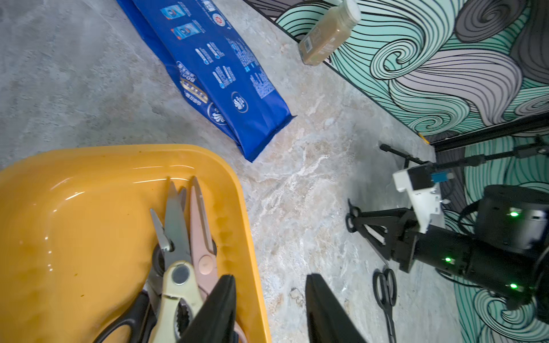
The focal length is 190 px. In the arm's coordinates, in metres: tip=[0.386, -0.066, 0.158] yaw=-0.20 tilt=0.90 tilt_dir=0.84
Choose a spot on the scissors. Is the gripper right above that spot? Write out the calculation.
Scissors: pixel (203, 245)
Where the gripper would land: (205, 257)
Offset right in the image ~ -0.003 m
Offset up in the image ~ 0.010 m
Image right, in the arm's axes = (cos(yaw), sin(yaw)) = (cos(-0.20), sin(-0.20)) = (0.980, -0.199)
Image up, in the arm's axes = (-sin(yaw), cos(yaw)) = (0.199, 0.980)
Move = offset right * image right + offset up * image up = -0.003 * (0.980, -0.199) + 0.010 * (0.199, 0.980) = (-0.001, 0.010) m
Goal = tip + move = (0.386, -0.066) + (-0.001, 0.010) = (0.385, -0.056) m
Length of the move = sqrt((-0.001)**2 + 0.010**2) = 0.010 m
Lined up (within 0.02 m)? 0.010 < 0.02, so yes
